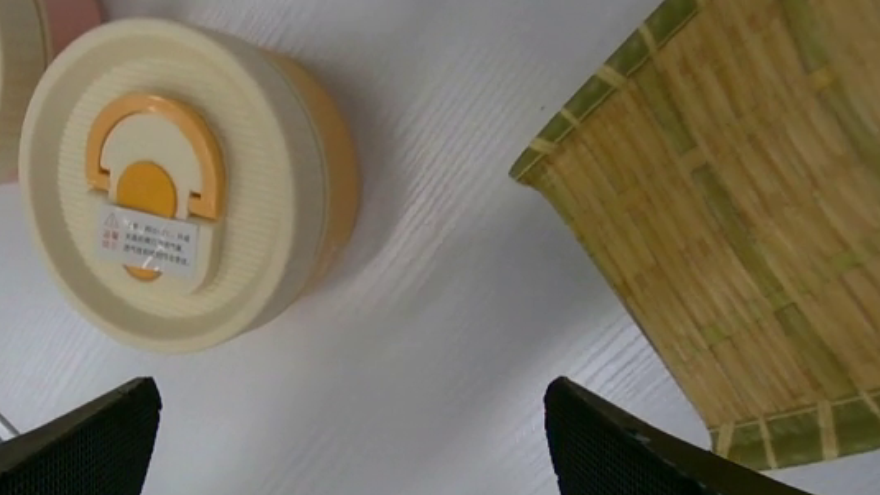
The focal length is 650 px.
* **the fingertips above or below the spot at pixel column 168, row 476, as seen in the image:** above
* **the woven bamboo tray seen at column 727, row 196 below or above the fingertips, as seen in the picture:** above
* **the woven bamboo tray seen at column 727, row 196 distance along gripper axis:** 7.6 centimeters
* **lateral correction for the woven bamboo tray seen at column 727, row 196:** right
